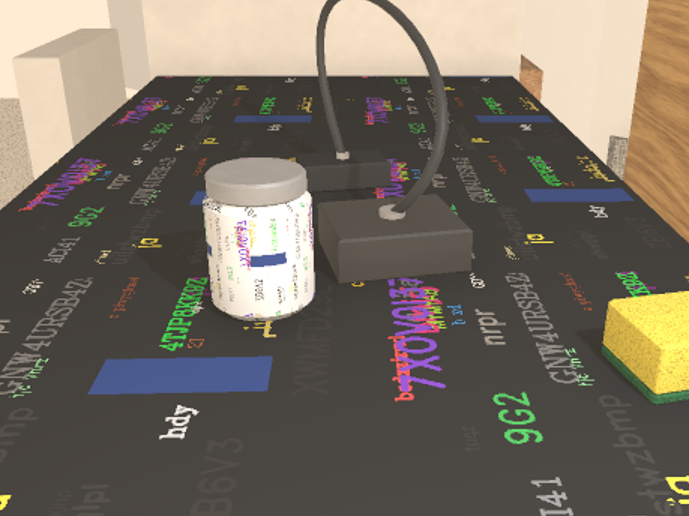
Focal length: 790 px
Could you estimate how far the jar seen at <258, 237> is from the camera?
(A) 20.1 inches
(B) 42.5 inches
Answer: A
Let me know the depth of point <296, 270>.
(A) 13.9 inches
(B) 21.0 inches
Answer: B
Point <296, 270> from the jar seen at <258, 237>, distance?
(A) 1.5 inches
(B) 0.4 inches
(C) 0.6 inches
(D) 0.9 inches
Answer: A
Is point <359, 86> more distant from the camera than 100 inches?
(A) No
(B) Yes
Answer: A
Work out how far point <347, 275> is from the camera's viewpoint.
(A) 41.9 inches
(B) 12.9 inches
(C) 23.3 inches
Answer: C
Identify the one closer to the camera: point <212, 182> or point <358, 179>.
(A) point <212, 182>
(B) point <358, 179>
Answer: A
